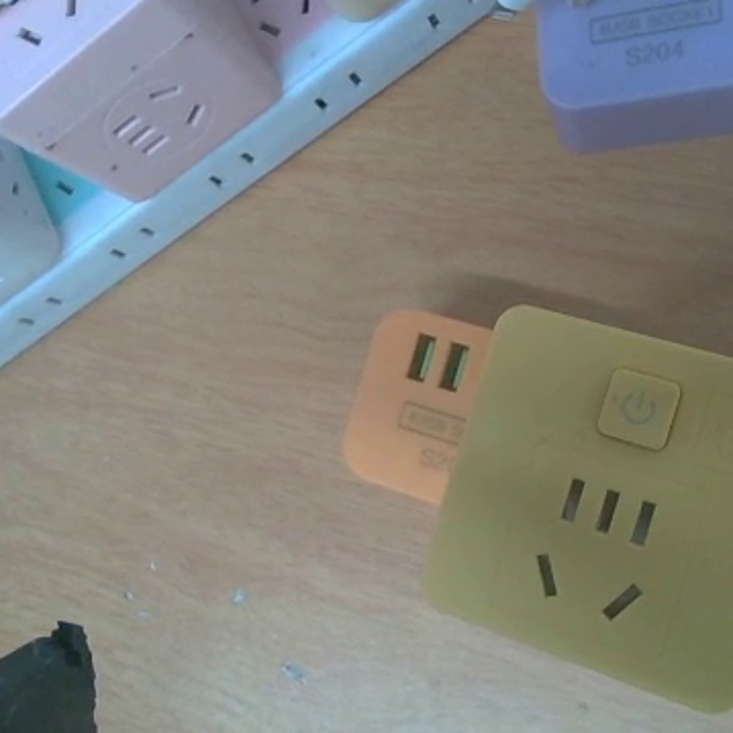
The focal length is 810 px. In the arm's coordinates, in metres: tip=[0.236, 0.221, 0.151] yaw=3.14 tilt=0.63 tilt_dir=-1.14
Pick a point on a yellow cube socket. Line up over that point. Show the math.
Yellow cube socket: at (621, 505)
Where the gripper would land: (516, 623)
Error right in the picture ≈ 0.019 m
Error up in the picture ≈ 0.021 m
Picture right, in the arm's axes = (cos(yaw), sin(yaw)) = (cos(3.14), sin(3.14)) = (-1.000, 0.002)
Picture up, in the arm's axes = (-sin(yaw), cos(yaw)) = (-0.002, -1.000)
Move = error right × picture right + error up × picture up = 0.019 × (-1.000, 0.002) + 0.021 × (-0.002, -1.000) = (-0.019, -0.021) m
New position = tip + move = (0.236, 0.221) + (-0.019, -0.021) = (0.217, 0.200) m
Length of the move = √((-0.019)² + (-0.021)²) = 0.028 m
Lined up already (within 0.02 m)? 0.028 ≥ 0.02, so no
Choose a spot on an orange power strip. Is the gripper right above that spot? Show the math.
Orange power strip: at (425, 362)
Where the gripper would land: (516, 623)
Error right in the picture ≈ -0.035 m
Error up in the picture ≈ 0.058 m
Picture right, in the arm's axes = (cos(yaw), sin(yaw)) = (cos(3.14), sin(3.14)) = (-1.000, 0.002)
Picture up, in the arm's axes = (-sin(yaw), cos(yaw)) = (-0.002, -1.000)
Move = error right × picture right + error up × picture up = -0.035 × (-1.000, 0.002) + 0.058 × (-0.002, -1.000) = (0.035, -0.058) m
New position = tip + move = (0.236, 0.221) + (0.035, -0.058) = (0.271, 0.163) m
Length of the move = √(0.035² + (-0.058)²) = 0.068 m
Lined up (within 0.02 m)? 0.068 ≥ 0.02, so no
